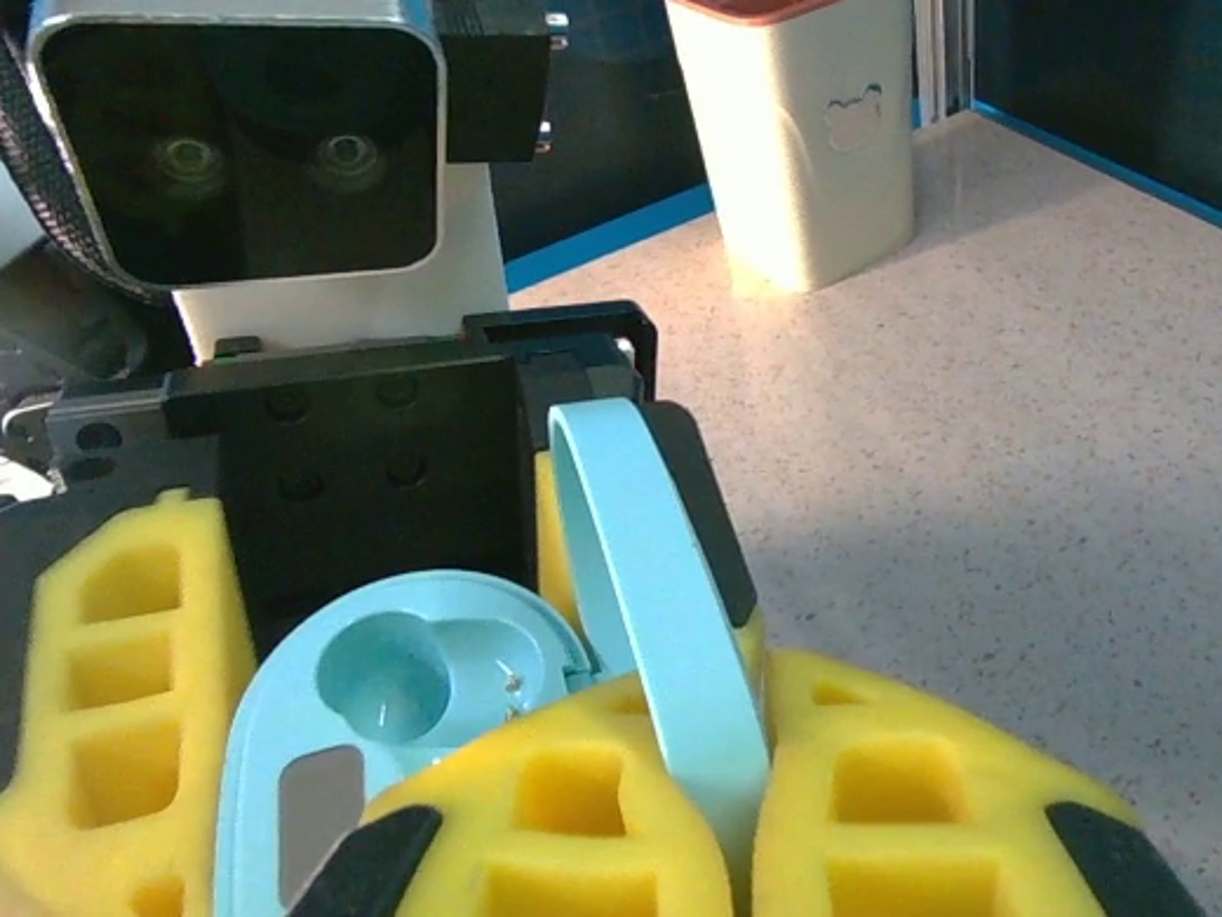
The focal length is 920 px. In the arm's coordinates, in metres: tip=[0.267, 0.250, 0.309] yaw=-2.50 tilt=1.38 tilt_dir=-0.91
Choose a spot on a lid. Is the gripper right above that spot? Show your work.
Lid: at (666, 612)
Spot straight below the gripper: (740, 704)
Error right in the image ≈ -0.003 m
Error up in the image ≈ -0.006 m (as if seen from straight overhead; perspective puts the point's pixel above the landing spot)
Image right, in the arm's axes = (cos(yaw), sin(yaw)) = (cos(-2.50), sin(-2.50)) = (-0.801, -0.598)
Image up, in the arm's axes = (-sin(yaw), cos(yaw)) = (0.598, -0.801)
Move = error right × image right + error up × image up = -0.003 × (-0.801, -0.598) + (-0.006) × (0.598, -0.801) = (-0.001, 0.007) m
Goal = tip + move = (0.267, 0.250) + (-0.001, 0.007) = (0.266, 0.257) m
Length of the move = √((-0.001)² + 0.007²) = 0.007 m
Lined up (within 0.02 m)? 0.007 < 0.02, so yes
